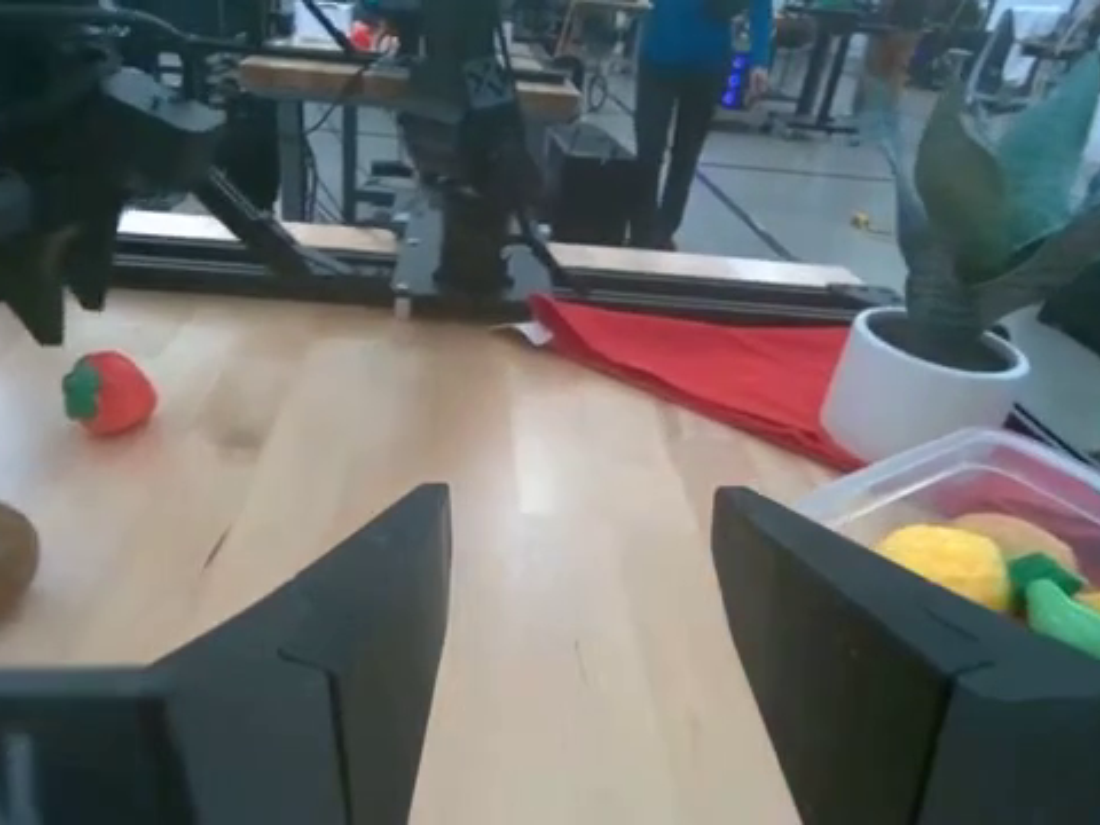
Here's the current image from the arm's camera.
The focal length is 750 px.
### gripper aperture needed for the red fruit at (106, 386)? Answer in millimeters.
45 mm

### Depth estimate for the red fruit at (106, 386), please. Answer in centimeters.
39.6 cm

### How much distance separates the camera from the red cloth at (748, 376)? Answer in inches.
21.1 in

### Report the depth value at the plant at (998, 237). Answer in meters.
0.387 m

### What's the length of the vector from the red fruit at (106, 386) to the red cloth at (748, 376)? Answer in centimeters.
41.5 cm

